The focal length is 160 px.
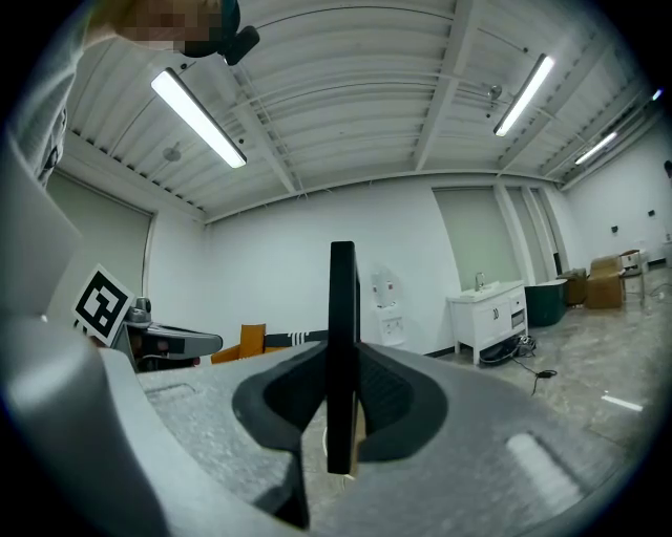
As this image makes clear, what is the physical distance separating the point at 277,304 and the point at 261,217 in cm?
147.0

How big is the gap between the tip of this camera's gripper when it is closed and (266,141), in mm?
2080

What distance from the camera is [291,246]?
7.643 feet

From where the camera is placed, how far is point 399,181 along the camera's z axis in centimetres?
232.9

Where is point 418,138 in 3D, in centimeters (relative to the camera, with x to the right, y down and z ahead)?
(107.6, -170.3, 171.2)

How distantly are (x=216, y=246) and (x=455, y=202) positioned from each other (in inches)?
169.79

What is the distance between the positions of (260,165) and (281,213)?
2.678ft

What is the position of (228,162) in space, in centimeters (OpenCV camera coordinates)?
(-116.6, -106.7, 130.2)

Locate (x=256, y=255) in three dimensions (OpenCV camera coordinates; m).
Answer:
(-1.322, -0.130, 2.373)

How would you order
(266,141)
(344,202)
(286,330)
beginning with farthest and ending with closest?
1. (344,202)
2. (286,330)
3. (266,141)

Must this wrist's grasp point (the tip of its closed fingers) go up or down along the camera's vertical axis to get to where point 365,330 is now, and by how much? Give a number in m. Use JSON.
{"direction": "down", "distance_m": 0.845}

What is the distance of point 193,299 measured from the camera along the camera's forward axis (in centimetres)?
222.0

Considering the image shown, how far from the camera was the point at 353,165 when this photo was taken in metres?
2.154

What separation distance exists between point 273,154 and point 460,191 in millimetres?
3039

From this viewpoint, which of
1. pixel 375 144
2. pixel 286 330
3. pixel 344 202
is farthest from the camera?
pixel 344 202

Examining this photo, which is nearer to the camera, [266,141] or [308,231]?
[266,141]

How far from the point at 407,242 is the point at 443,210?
0.940 metres

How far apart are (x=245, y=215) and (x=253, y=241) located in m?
0.582

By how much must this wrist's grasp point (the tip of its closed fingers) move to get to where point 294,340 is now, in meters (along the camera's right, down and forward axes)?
(-0.607, 0.999, 1.901)

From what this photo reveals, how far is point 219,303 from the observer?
2306 millimetres

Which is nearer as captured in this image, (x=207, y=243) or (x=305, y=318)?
(x=305, y=318)

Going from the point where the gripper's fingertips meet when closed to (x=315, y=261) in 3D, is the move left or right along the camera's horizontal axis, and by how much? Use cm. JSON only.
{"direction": "left", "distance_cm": 33.5}

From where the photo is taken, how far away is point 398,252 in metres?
2.143

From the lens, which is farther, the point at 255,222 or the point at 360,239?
the point at 255,222

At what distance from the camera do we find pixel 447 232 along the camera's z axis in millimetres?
2195

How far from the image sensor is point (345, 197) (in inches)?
93.51

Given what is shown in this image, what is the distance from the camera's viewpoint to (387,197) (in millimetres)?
2300
